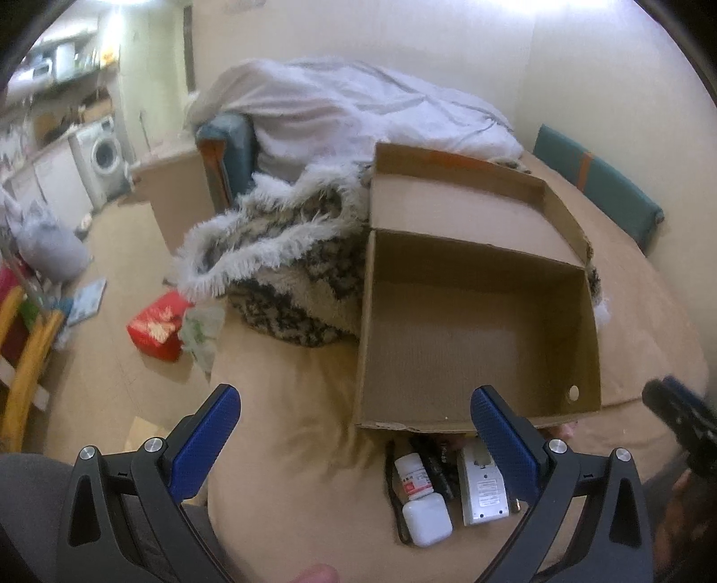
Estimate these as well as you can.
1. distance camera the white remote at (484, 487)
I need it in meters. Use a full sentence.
The depth of the white remote at (484, 487) is 0.21 m.
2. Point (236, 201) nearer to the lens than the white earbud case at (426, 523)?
no
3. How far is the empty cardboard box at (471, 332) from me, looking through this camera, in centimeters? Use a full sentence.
The estimated depth of the empty cardboard box at (471, 332) from the camera is 33 cm.
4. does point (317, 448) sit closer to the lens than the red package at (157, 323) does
yes
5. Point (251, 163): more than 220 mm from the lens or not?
yes
